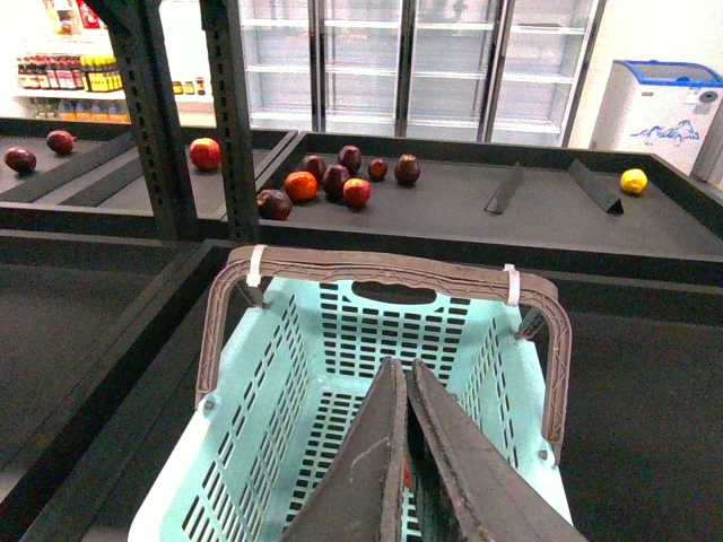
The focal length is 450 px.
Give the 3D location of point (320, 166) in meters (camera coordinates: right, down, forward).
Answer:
(-0.117, -0.316, 1.293)

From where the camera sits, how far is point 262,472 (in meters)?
0.464

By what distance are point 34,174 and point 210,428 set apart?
4.498 feet

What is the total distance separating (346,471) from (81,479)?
0.570m

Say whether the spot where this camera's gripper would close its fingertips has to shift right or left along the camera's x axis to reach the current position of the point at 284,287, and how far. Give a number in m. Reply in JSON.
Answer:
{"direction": "left", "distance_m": 0.099}

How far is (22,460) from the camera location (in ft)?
1.510

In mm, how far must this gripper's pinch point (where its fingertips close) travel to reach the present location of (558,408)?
278

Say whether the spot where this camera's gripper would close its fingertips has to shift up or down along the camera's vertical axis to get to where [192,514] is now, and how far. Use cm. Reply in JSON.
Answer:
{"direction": "down", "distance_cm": 15.6}

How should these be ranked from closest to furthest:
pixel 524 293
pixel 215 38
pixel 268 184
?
1. pixel 524 293
2. pixel 215 38
3. pixel 268 184

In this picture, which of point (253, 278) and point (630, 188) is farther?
point (630, 188)

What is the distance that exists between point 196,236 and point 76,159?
0.748 metres

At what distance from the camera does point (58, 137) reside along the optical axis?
1.475 metres

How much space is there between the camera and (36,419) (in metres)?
0.503

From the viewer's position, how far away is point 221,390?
14.70 inches

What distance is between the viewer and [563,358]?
0.333 m

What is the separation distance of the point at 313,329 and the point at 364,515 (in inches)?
21.10

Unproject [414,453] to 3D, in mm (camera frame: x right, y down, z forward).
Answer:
(10, 33, 85)

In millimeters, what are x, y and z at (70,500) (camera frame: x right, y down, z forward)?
(-310, 239, 477)

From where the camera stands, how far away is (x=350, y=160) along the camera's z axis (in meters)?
1.372

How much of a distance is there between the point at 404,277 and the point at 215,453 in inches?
8.21

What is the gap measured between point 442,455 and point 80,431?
1.918 ft

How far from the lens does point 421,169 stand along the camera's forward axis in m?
1.496

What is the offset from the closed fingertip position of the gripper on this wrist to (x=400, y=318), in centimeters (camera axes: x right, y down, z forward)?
(3.8, 3.3, 45.5)

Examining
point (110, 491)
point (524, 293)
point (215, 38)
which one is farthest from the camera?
point (215, 38)

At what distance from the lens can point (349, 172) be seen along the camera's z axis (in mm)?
1384

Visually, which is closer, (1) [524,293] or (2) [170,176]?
(1) [524,293]

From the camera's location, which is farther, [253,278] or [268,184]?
[268,184]
